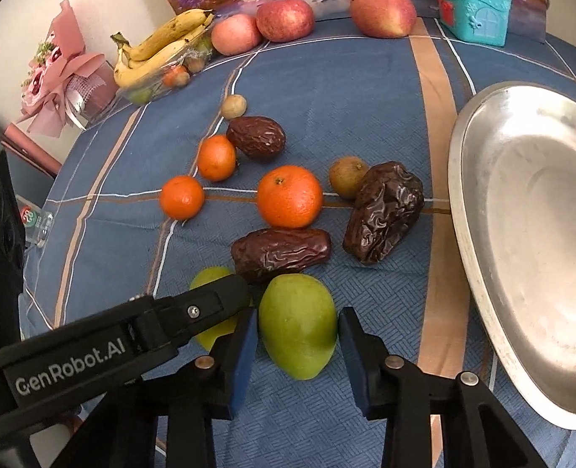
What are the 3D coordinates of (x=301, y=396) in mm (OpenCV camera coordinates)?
(6, 88, 119)

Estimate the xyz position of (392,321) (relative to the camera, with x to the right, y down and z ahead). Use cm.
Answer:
(5.4, 4.5, 12.0)

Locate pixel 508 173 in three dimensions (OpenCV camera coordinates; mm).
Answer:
(144, -43, 121)

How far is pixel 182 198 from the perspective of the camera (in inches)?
7.06

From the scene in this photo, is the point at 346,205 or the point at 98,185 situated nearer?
the point at 346,205

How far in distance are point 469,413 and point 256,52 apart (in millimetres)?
387

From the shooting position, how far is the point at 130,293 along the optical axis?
195 mm

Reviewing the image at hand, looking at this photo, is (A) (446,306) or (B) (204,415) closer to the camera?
(B) (204,415)

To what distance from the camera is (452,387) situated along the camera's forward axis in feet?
0.197

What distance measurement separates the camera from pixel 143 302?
6.2 cm

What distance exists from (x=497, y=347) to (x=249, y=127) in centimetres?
19.0

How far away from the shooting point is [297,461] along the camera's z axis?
0.102m

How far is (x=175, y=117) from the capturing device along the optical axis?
0.281 metres

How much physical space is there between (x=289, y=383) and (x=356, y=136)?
0.166m

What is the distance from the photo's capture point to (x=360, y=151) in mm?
165

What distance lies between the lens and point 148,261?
199 mm

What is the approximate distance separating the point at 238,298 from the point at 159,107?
34.7cm

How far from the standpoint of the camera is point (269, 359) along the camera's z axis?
5.27 inches

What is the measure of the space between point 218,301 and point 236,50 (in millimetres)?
350

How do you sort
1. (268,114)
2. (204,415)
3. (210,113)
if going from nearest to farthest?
1. (204,415)
2. (268,114)
3. (210,113)

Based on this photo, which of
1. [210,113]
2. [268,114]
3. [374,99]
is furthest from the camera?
[210,113]

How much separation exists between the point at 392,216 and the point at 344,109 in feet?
0.365

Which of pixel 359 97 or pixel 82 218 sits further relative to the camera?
pixel 82 218
